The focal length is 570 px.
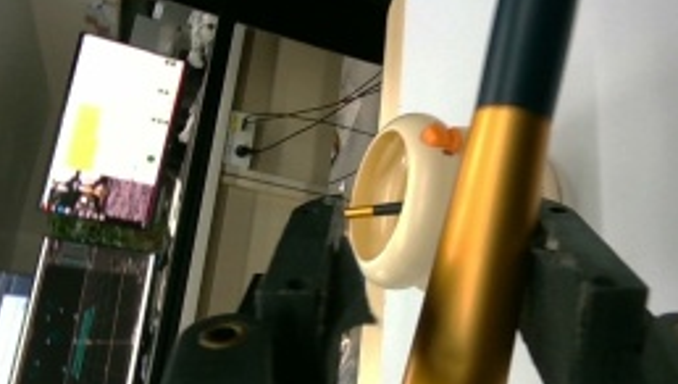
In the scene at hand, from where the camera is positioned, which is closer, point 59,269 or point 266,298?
point 266,298

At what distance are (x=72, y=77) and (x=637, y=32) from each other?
1905mm

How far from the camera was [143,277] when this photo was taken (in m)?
1.954

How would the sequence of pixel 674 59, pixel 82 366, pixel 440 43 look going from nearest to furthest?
pixel 674 59 < pixel 440 43 < pixel 82 366

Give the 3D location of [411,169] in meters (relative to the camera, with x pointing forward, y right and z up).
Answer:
(0.295, 0.038, 0.012)

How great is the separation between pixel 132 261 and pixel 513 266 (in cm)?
200.3

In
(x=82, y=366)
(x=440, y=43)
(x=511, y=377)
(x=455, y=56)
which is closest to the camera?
(x=511, y=377)

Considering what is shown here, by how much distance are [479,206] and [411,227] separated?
0.667ft

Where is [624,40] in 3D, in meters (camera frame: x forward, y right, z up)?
(0.305, 0.158, 0.084)

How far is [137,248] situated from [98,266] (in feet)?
0.432

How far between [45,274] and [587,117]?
6.147 feet

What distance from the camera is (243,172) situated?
5.651 feet

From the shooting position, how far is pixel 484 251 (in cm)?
8.7

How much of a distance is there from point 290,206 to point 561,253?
1716 millimetres

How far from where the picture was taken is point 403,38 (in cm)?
61.3

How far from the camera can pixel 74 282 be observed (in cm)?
186.9

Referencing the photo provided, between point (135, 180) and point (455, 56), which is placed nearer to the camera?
point (455, 56)

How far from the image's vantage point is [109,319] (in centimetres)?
189.5

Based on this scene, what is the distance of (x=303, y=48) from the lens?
187.2cm

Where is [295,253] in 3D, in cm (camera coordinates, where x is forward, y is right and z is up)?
(9.1, -0.7, -1.0)

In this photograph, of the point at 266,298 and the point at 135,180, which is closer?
the point at 266,298

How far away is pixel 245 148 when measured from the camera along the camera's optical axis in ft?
5.710

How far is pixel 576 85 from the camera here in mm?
336
